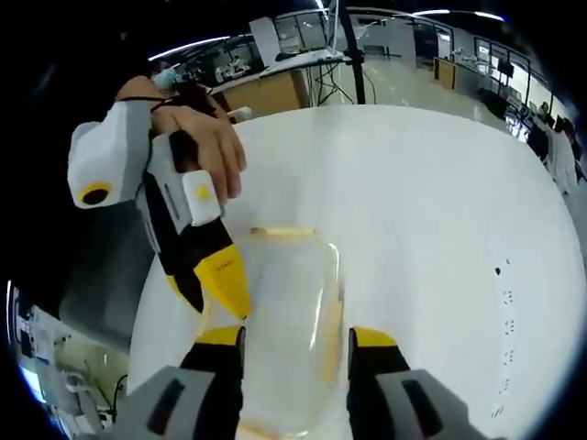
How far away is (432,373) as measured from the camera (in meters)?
0.125

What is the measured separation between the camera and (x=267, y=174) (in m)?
0.340

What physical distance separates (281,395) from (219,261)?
16.4cm

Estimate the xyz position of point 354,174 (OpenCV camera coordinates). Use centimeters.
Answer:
(9.6, -9.9, 29.0)

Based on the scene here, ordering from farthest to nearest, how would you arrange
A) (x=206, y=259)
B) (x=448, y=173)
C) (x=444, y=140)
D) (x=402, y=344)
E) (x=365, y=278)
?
1. (x=444, y=140)
2. (x=448, y=173)
3. (x=365, y=278)
4. (x=402, y=344)
5. (x=206, y=259)

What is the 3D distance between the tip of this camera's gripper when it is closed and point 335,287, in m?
0.087

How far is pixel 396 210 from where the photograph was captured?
0.239 m

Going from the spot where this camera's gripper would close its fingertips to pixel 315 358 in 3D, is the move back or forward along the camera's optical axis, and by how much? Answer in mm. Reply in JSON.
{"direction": "forward", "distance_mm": 44}

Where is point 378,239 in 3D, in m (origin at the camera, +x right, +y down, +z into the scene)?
(0.103, 0.004, 0.224)

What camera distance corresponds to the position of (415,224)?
0.221m

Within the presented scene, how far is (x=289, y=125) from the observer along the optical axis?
437 mm

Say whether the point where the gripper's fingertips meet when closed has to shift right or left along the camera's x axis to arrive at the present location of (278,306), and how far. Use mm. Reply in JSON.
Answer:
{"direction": "left", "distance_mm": 30}

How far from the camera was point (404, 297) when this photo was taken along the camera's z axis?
18.1cm

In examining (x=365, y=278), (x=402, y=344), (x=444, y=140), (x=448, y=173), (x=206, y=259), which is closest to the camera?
(x=206, y=259)

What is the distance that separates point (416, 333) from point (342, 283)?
10.4 centimetres

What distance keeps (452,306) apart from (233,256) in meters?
0.234

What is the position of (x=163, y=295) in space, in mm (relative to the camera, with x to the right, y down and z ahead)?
(-216, 98, 255)

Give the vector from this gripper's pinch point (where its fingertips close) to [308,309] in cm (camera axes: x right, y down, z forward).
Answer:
(0.4, 2.5, 7.4)

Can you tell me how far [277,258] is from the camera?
9.66 inches

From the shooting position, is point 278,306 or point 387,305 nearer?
point 387,305

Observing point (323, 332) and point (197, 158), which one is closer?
point (197, 158)

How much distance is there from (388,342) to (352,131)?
407 mm

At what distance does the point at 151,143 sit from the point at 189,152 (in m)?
0.029

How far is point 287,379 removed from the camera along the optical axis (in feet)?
0.538

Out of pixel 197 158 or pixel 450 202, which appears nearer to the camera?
pixel 197 158

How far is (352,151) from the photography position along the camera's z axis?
0.323 meters

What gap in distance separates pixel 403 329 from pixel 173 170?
242 millimetres
